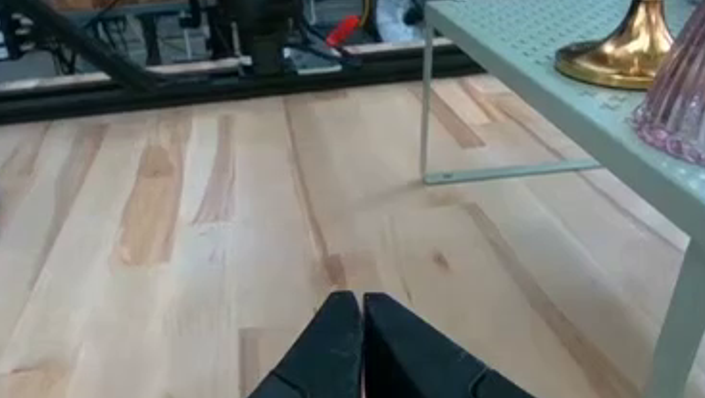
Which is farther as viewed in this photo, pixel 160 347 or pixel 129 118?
pixel 129 118

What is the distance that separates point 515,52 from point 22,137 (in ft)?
1.747

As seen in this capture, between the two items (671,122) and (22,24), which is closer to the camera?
(671,122)

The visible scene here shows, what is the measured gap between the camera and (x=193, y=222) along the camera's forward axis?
17.99 inches

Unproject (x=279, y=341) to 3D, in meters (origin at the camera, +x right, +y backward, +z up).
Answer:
(-0.040, -0.336, -0.078)

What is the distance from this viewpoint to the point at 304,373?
73mm

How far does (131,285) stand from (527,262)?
0.819 ft

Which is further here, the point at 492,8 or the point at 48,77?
the point at 48,77

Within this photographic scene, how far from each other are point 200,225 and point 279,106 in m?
0.263

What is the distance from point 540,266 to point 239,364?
194mm

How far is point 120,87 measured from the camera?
706mm

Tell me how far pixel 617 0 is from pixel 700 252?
286 millimetres

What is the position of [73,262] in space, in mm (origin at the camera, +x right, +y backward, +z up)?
(-190, -413, -43)

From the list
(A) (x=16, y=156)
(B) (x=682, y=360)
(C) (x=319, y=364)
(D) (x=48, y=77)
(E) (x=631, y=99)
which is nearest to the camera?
(C) (x=319, y=364)

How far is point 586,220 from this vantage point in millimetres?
438

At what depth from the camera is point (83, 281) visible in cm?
39.1

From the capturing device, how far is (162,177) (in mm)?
529

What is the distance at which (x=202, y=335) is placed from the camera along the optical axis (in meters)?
0.341

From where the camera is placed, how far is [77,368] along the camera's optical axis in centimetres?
31.9

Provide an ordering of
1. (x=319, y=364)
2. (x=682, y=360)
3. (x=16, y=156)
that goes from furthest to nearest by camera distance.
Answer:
(x=16, y=156) → (x=682, y=360) → (x=319, y=364)

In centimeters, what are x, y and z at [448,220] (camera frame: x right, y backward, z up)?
(6.7, -44.6, -1.5)

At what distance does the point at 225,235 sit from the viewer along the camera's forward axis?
438mm

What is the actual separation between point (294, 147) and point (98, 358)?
297mm
